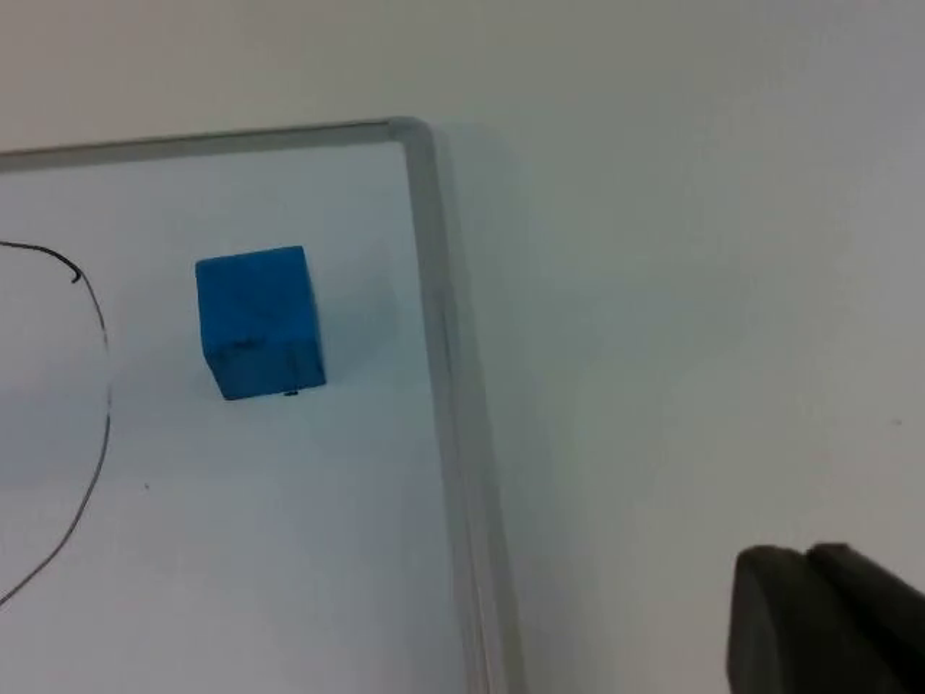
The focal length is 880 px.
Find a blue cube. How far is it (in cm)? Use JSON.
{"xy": [257, 317], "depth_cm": 39.1}
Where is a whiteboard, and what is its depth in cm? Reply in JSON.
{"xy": [262, 545], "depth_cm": 39.9}
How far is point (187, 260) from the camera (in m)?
0.468
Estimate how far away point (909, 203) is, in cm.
49.2
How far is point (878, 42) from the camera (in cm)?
54.8
